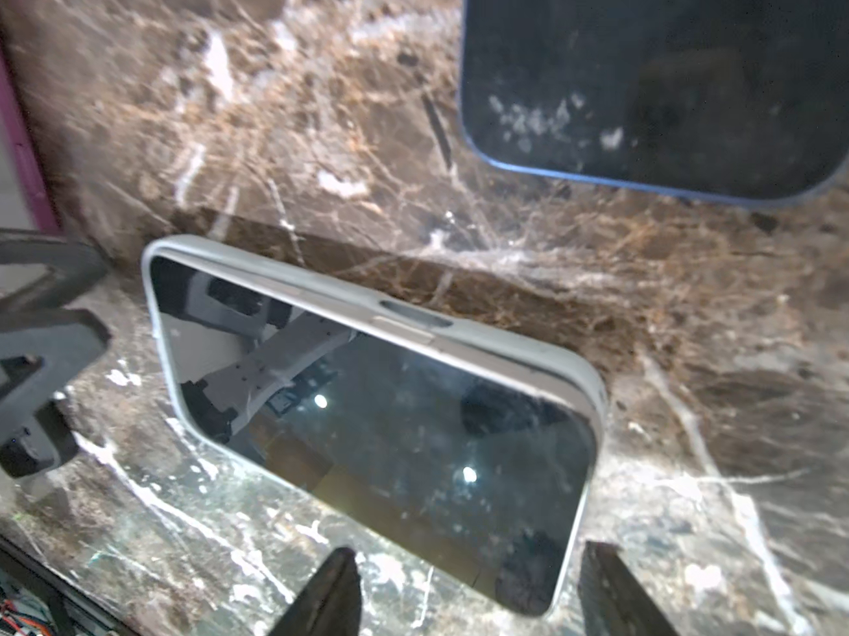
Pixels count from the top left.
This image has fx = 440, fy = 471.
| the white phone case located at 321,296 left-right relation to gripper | left |
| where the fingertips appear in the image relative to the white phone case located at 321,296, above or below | below |
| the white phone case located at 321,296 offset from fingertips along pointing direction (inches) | 1.9 |
